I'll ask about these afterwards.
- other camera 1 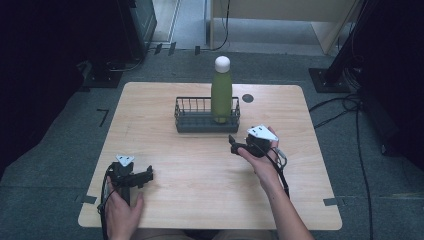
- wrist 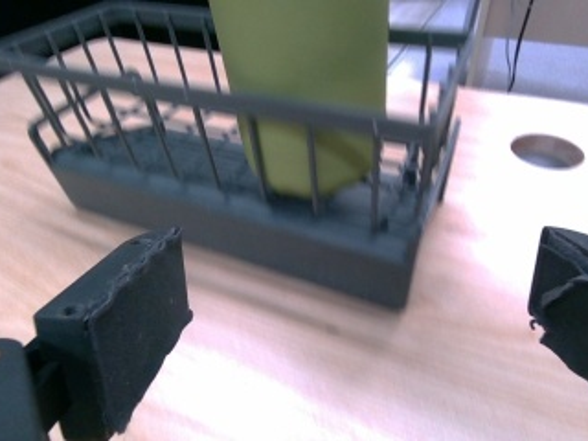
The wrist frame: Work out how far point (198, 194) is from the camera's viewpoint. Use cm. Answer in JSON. {"value_cm": 21.8}
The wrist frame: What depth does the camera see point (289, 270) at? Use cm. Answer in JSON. {"value_cm": 21.0}
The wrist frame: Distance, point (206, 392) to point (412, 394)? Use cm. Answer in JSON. {"value_cm": 8.7}
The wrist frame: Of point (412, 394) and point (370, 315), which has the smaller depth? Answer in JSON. {"value": "point (412, 394)"}
